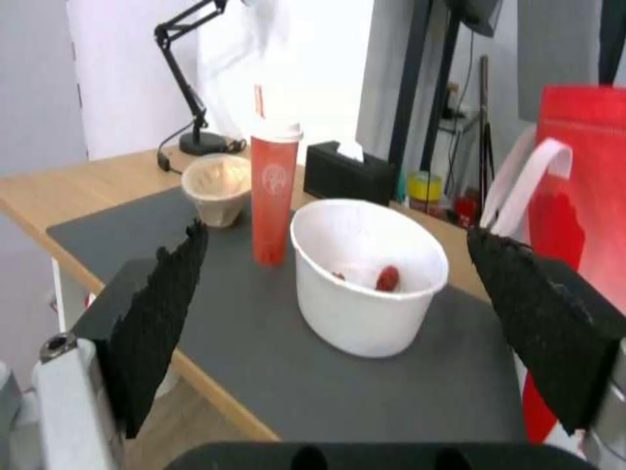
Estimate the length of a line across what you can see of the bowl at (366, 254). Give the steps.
True size: about 23.1 cm
Endpoints: (319, 336), (393, 210)
Apparent size = sqrt((393 - 319)^2 + (336 - 210)^2) = 146 px
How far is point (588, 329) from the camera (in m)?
0.07
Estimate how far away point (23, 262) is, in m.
1.06
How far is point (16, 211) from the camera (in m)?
0.58
